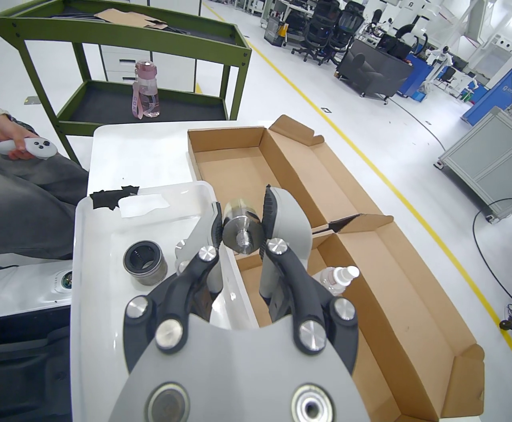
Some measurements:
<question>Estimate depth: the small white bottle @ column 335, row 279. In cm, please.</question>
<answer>26.2</answer>
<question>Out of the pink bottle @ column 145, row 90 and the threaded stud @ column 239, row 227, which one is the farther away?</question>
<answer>pink bottle</answer>
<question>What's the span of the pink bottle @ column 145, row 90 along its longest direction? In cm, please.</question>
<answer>21.4</answer>
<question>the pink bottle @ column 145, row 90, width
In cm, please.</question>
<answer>9.5</answer>
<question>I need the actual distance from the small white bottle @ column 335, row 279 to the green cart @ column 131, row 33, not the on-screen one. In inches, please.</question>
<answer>30.0</answer>
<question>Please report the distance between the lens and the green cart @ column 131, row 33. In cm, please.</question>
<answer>49.3</answer>
